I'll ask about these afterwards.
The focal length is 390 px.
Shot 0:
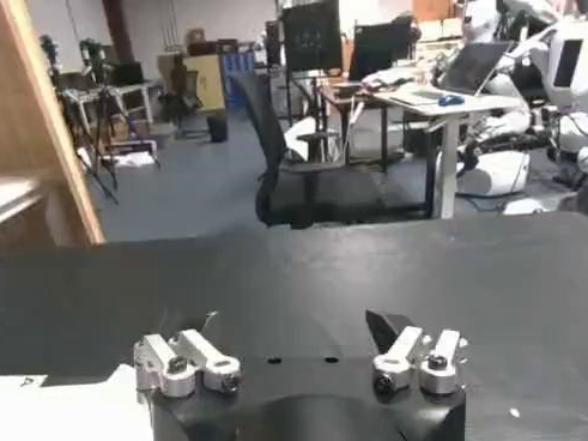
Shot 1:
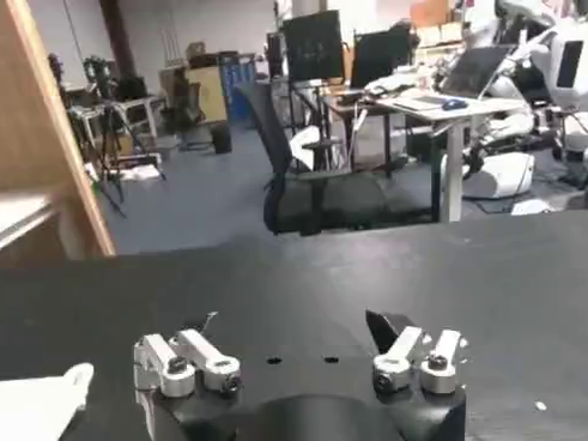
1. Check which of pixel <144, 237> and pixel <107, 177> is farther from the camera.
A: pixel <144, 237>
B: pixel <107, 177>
B
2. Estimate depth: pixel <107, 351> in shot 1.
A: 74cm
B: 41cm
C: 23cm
B
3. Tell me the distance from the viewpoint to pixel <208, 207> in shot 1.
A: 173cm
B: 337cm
B
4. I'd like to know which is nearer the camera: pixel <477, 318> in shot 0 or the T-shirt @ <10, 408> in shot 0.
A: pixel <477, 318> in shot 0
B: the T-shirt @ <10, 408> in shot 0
B
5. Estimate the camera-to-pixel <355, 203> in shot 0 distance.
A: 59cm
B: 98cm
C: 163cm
C
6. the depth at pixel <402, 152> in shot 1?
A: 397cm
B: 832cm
A
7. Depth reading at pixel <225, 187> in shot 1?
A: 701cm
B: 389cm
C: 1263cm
B
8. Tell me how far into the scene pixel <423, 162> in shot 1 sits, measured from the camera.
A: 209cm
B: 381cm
B
